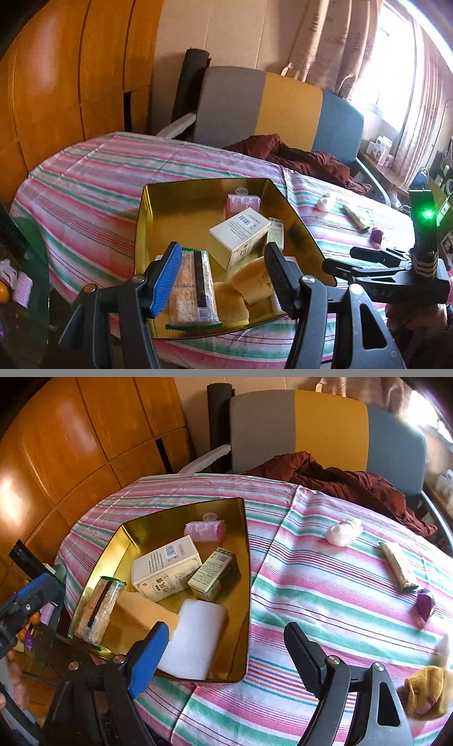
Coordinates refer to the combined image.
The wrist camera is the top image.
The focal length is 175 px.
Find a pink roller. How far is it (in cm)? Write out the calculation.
Pixel: (243, 201)
Edge pixels: (225, 204), (259, 197)
Apparent size = √((259 − 225)² + (204 − 197)²) = 35 px
Physical size ≈ 7.2 cm
Depth = focal length × physical size / apparent size = 175 × 7.2 / 35 = 36.0 cm
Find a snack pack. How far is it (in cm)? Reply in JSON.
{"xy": [189, 287], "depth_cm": 17.2}
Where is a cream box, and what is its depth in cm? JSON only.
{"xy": [239, 235], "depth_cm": 24.9}
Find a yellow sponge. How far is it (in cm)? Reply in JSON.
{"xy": [252, 281], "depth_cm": 17.8}
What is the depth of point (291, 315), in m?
0.06
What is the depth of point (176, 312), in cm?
14.5
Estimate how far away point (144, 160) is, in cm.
48.1
